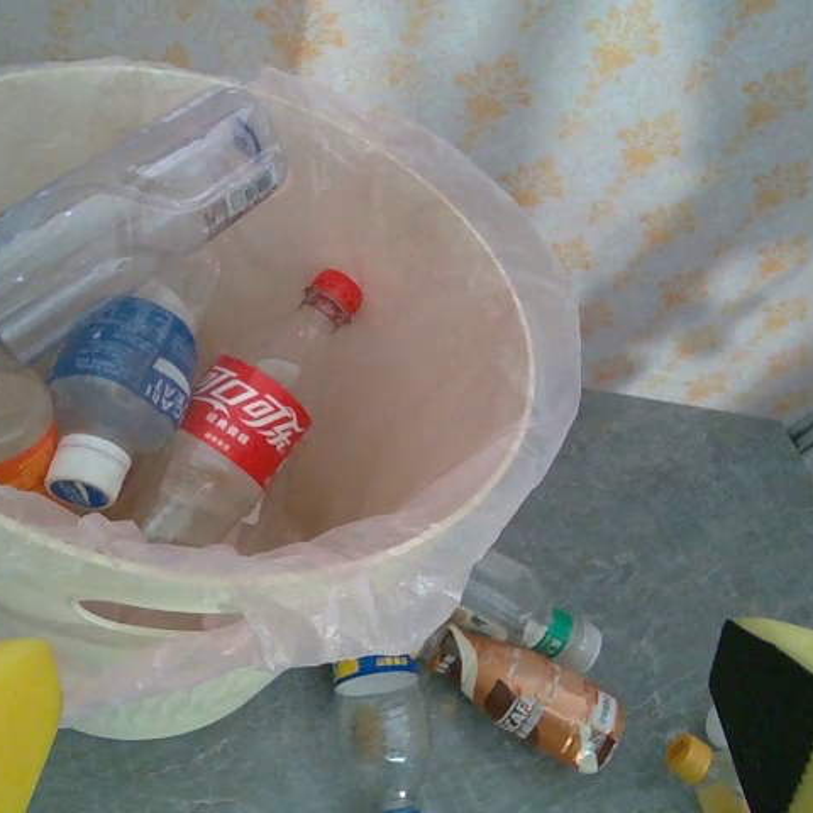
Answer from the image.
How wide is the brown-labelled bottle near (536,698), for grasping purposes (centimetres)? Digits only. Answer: 5.7
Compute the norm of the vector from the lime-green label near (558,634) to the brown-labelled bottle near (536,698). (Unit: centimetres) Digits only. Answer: 6.2
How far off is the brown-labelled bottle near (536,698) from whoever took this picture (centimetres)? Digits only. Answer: 45.9
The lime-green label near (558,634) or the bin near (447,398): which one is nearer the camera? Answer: bin
